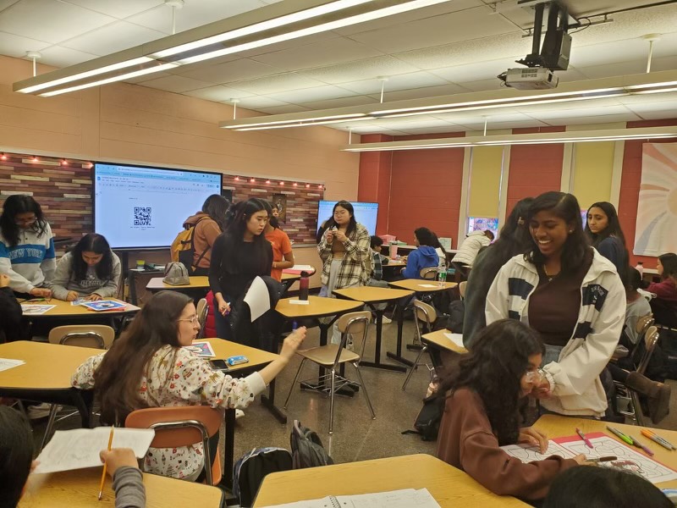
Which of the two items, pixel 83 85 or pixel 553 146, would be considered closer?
pixel 83 85

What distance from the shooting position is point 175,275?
4652 mm

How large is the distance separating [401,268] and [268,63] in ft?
14.3

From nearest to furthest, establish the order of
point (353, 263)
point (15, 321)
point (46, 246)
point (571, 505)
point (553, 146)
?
point (571, 505), point (15, 321), point (46, 246), point (353, 263), point (553, 146)

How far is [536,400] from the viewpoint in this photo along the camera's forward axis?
2.01m

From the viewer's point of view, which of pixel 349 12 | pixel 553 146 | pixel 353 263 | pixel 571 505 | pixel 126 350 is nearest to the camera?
pixel 571 505

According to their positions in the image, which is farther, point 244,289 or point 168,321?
point 244,289

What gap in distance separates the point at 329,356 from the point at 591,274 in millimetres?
2170

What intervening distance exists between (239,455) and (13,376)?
1398mm

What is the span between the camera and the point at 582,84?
3836mm

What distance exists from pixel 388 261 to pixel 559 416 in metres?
5.62

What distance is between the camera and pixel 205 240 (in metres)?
5.01

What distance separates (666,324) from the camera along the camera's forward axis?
4.59 metres

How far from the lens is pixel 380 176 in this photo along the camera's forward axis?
9367 mm

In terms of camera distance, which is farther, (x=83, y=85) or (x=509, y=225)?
(x=83, y=85)

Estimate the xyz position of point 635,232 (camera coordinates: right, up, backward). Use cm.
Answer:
(443, 32, -718)

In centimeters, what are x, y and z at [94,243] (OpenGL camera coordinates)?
(-197, 9, -389)

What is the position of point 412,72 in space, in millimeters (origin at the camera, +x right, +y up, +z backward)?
(780, 1912, -5070)

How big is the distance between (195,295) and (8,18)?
2.81 m

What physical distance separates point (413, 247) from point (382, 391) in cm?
504

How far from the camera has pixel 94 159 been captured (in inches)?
226

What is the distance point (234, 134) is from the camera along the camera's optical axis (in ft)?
23.8

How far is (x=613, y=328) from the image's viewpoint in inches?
74.8
